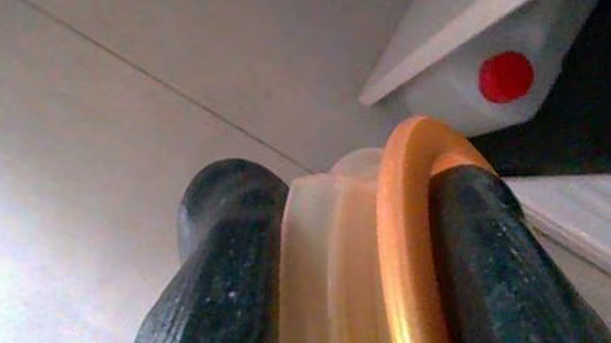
Edge to edge, the red cap near (x=503, y=78) spans 46 mm.
Of the red cap near (x=503, y=78) and the orange-lidded translucent container near (x=359, y=303), nearest the camera position is the orange-lidded translucent container.
Measured in 3D, the distance from the red cap near (x=503, y=78) to the orange-lidded translucent container near (x=359, y=303) is 429 mm.
